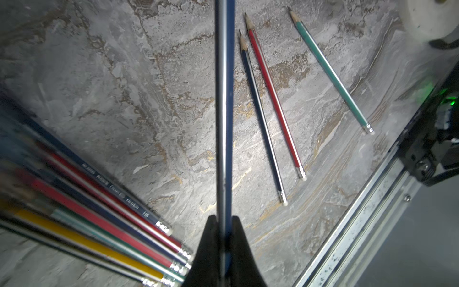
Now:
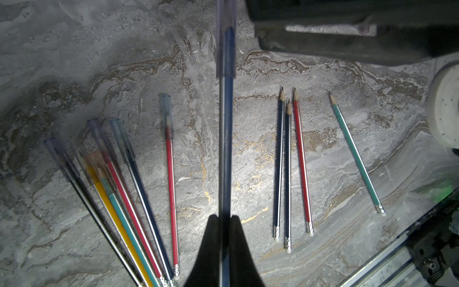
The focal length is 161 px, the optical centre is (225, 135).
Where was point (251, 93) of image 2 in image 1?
[192, 35]
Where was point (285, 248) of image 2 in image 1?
[281, 202]
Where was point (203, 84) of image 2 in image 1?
[121, 39]
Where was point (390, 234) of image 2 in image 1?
[381, 151]
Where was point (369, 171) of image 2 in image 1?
[351, 92]
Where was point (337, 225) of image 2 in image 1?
[329, 160]
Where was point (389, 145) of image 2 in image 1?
[365, 56]
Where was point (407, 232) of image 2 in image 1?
[397, 143]
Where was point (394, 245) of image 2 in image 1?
[387, 160]
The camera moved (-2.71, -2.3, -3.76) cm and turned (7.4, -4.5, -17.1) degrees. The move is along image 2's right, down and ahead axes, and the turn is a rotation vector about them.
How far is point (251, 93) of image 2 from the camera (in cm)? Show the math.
Match in image 1: (192, 35)
Lens distortion: small, but non-square pixels can throw off triangulation
Estimated depth ≈ 20.1 cm
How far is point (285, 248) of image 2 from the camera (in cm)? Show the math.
Match in image 1: (281, 202)
Lens distortion: small, but non-square pixels can throw off triangulation
Estimated depth ≈ 21.5 cm
